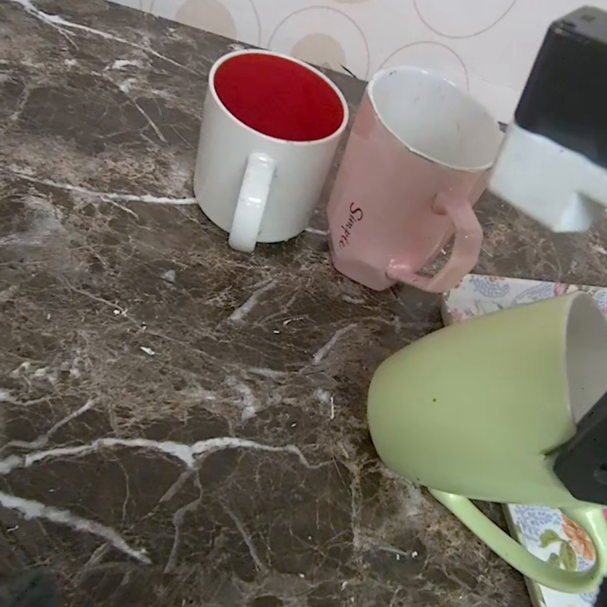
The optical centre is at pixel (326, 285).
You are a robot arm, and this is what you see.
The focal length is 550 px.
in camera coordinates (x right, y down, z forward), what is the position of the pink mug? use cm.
[3.6, -2.3, 31.1]
